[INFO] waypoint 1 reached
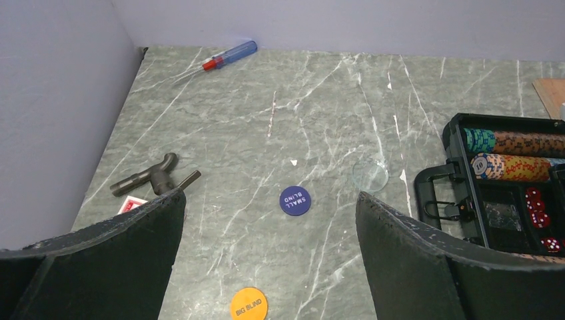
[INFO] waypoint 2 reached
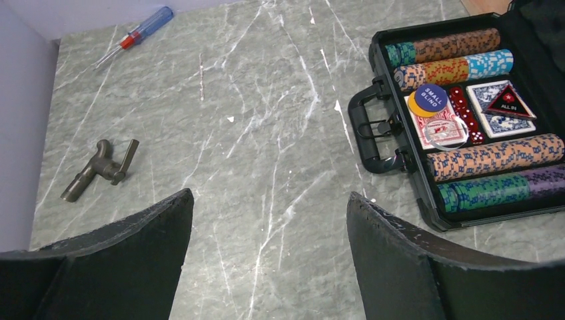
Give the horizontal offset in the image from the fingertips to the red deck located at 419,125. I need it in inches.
Right: 8.2 in
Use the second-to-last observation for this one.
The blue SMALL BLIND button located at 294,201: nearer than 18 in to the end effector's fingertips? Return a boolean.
True
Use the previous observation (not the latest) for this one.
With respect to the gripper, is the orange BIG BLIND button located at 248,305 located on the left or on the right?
Left
